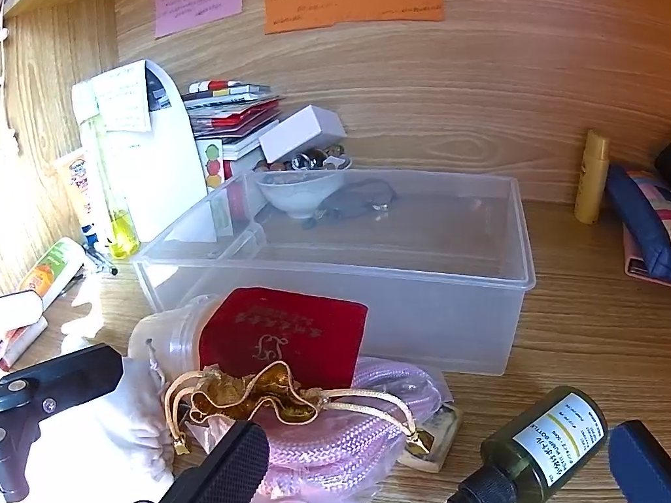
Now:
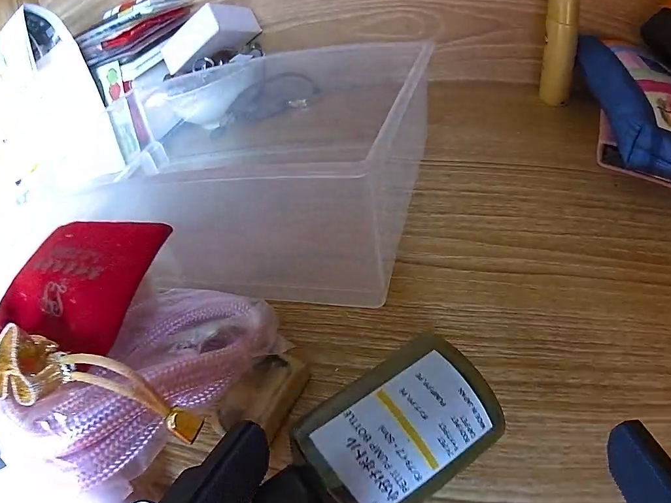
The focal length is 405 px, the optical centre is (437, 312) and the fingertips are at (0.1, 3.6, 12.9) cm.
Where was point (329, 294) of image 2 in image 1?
[463, 366]
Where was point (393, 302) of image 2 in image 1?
[510, 372]
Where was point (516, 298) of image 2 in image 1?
[587, 369]
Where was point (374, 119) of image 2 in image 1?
[455, 232]
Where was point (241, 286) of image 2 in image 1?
[391, 356]
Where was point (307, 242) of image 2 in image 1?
[450, 328]
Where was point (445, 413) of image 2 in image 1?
[583, 425]
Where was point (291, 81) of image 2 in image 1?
[375, 187]
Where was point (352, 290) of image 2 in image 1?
[482, 363]
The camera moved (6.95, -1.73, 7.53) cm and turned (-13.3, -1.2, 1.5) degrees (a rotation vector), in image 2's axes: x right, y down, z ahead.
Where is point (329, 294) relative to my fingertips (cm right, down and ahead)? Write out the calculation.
Match in image 1: (463, 366)
Lens distortion: small
With the camera's turn undone = (463, 366) rotated by (13.3, 1.2, -1.5) degrees = (472, 271)
Parallax in x = 472 − 329 = 143 px
Pixels from centre = 472 − 437 = 35 px
Depth = (focal length × move right − pixels from centre × move ahead) / parallax = (405 × 6.95 − 35 × 7.53) / 143 = (2814.75 − 263.55) / 143 = 2551.2 / 143 = 17.8 cm
Right of the camera ≈ -4.9 cm
Down from the camera ≈ -0.8 cm
From the fingertips = (right, down, depth) − fingertips = (-4.9, -0.8, 17.8) − (0.1, 3.6, 12.9) = (-5.0, -4.4, 4.9) cm
Between the fingers? no
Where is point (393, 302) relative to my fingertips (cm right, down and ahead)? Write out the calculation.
Match in image 1: (510, 372)
Lens distortion: small
With the camera's turn undone = (510, 372) rotated by (13.3, 1.2, -1.5) degrees = (519, 275)
Parallax in x = 519 − 393 = 126 px
Pixels from centre = 519 − 437 = 82 px
Depth = (focal length × move right − pixels from centre × move ahead) / parallax = (405 × 6.95 − 82 × 7.53) / 126 = (2814.75 − 617.46) / 126 = 2197.29 / 126 = 17.4 cm
Right of the camera = (x − centre x) × depth / focal length = (393 − 437) × 17.4 / 405 = -1.9 cm
Down from the camera = (y − centre y) × depth / focal length = (302 − 312) × 17.4 / 405 = -0.4 cm
From the fingertips = (right, down, depth) − fingertips = (-1.9, -0.4, 17.4) − (0.1, 3.6, 12.9) = (-2.0, -4.0, 4.5) cm
Between the fingers? no
